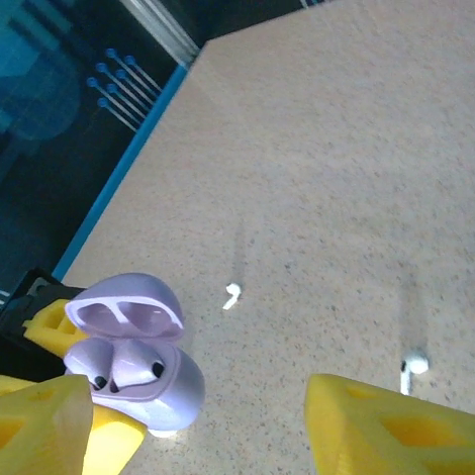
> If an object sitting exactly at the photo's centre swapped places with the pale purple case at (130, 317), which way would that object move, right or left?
left
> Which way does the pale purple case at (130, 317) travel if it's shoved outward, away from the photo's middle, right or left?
left
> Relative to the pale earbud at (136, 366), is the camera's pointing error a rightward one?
yes
